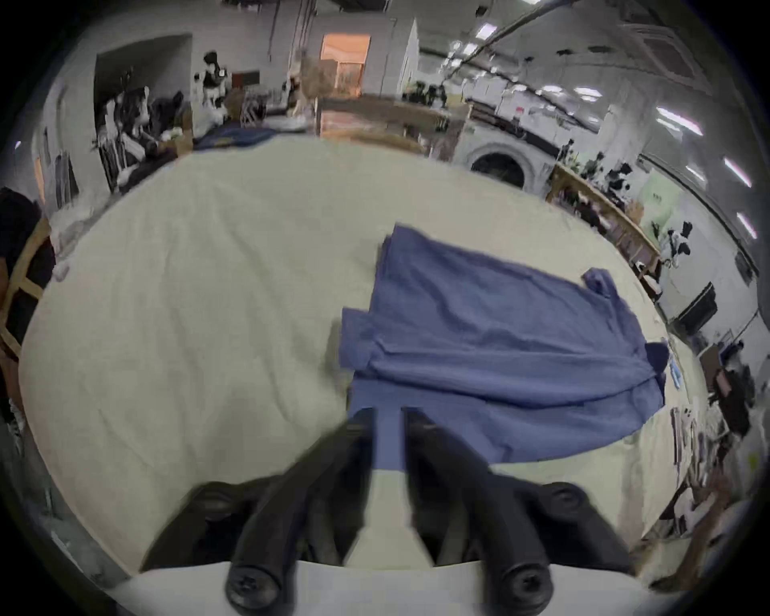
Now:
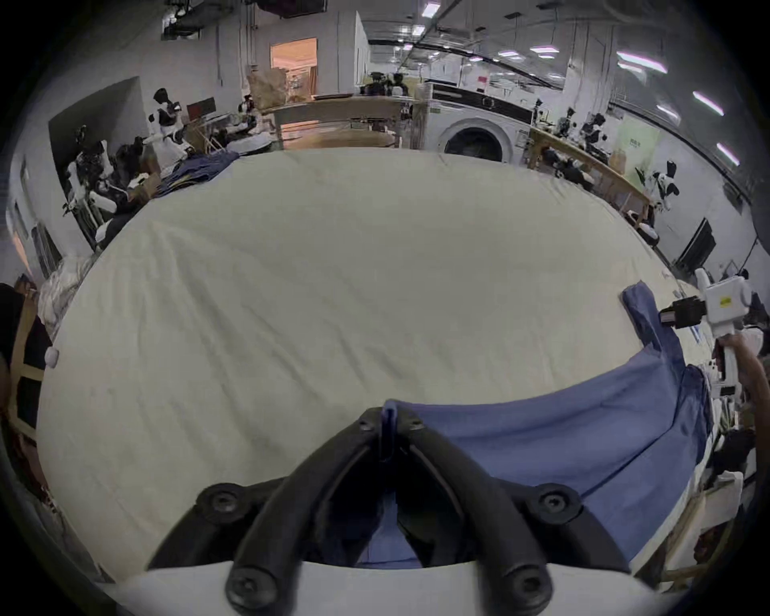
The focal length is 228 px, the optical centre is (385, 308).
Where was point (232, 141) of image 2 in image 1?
[268, 117]
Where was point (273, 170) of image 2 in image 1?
[310, 152]
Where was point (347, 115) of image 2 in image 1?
[385, 116]
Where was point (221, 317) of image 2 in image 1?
[247, 260]
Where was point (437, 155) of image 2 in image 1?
[461, 170]
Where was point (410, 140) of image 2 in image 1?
[439, 152]
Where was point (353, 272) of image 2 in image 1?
[370, 248]
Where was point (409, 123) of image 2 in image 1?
[442, 136]
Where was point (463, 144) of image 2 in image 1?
[490, 166]
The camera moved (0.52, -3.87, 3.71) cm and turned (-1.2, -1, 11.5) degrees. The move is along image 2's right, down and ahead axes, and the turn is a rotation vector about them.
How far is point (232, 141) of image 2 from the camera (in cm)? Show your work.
Same point in image 1: (268, 117)
Lens distortion: too large to triangulate
Estimated depth ≈ 227.4 cm
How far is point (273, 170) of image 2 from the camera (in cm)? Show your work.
Same point in image 1: (310, 152)
Lens distortion: too large to triangulate
Estimated depth ≈ 47.9 cm
